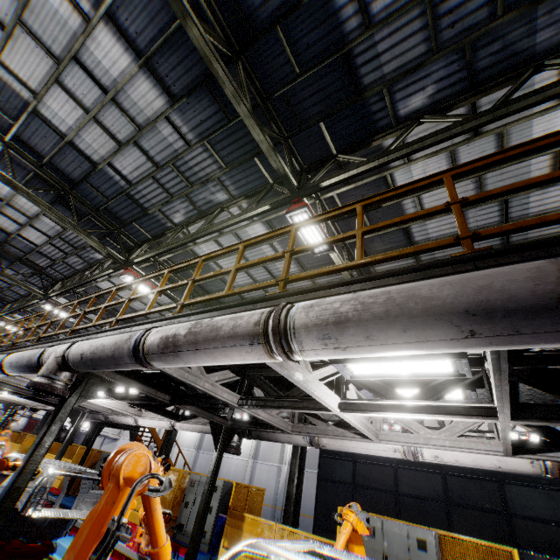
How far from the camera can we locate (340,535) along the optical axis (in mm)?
4664

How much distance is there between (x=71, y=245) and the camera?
12328 mm

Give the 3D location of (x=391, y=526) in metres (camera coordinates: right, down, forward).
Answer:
(3.27, 7.21, 8.20)

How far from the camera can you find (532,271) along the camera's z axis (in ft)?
5.06

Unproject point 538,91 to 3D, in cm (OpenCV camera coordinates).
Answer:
(417, -304, 452)

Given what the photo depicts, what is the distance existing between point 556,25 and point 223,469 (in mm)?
35113

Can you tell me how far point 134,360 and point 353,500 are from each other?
48.3 feet

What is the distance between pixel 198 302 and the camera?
4.40 m

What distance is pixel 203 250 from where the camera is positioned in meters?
11.0

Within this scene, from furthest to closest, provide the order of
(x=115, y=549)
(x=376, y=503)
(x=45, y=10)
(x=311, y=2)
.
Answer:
(x=376, y=503) > (x=115, y=549) > (x=45, y=10) > (x=311, y=2)

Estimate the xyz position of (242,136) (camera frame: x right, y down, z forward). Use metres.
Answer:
(-0.94, -3.61, 7.07)

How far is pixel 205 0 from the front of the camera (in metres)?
5.02

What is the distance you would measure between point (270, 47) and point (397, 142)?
3163mm

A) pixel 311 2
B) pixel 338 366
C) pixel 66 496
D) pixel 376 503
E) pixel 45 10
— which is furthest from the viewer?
pixel 66 496

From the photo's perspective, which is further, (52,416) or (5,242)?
(5,242)

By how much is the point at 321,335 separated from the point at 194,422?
25.0 ft

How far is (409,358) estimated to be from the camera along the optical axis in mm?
3340

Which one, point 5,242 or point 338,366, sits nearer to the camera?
point 338,366

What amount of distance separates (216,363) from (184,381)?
1.86 metres

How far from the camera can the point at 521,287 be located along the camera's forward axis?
152cm

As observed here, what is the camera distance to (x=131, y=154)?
8.08 metres

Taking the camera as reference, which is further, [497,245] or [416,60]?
[497,245]

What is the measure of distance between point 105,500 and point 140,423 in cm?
898
